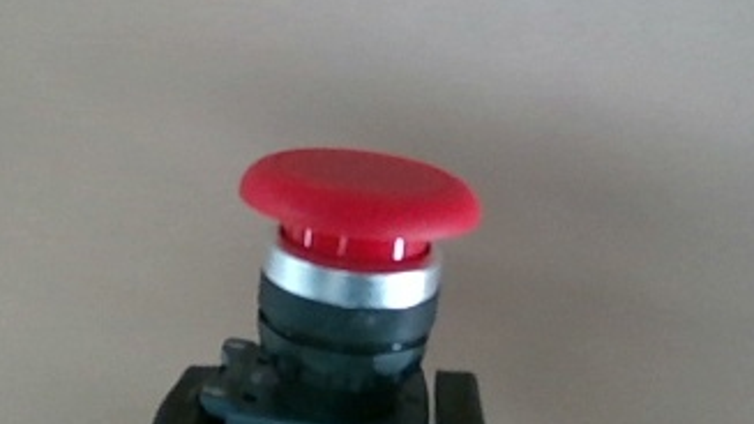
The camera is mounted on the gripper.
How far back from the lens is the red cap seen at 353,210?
About 0.14 m from the camera.
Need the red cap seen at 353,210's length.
Probably 0.04 m.
